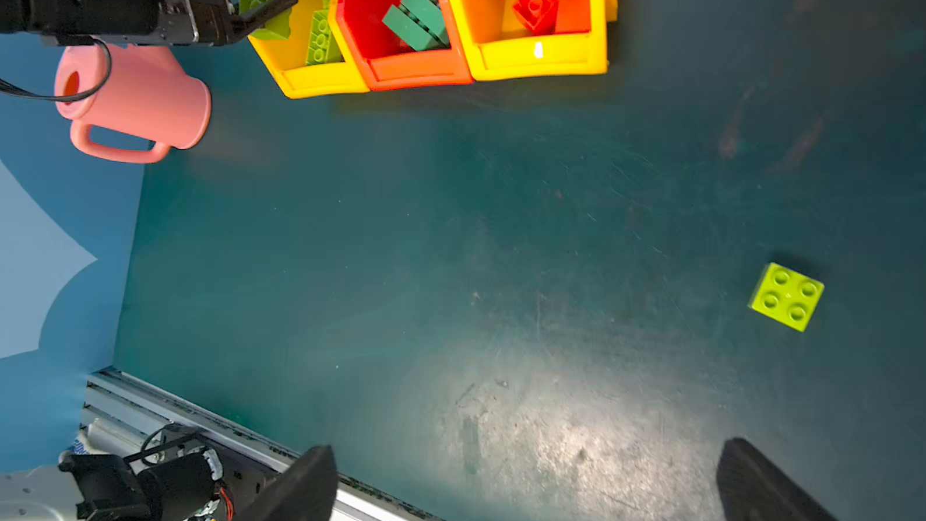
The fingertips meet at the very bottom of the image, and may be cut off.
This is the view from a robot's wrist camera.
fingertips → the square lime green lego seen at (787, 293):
24.6cm
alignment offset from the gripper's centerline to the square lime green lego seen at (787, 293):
right 17.8cm, down 4.9cm
